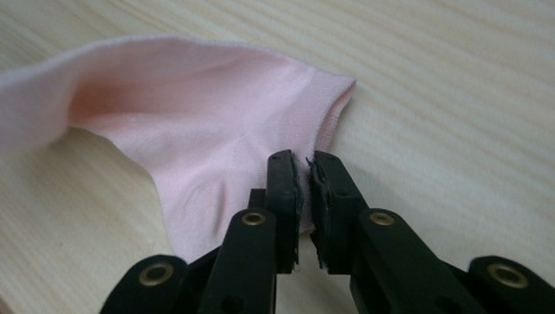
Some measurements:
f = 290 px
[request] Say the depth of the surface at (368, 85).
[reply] Around 127 mm.
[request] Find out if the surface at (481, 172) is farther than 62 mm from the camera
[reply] Yes.
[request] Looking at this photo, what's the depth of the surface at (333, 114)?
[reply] Around 106 mm.
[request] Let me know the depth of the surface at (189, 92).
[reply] Around 115 mm.
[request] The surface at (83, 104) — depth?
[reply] Around 113 mm.
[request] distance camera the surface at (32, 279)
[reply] Around 120 mm.
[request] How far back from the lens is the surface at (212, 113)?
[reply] Around 112 mm.
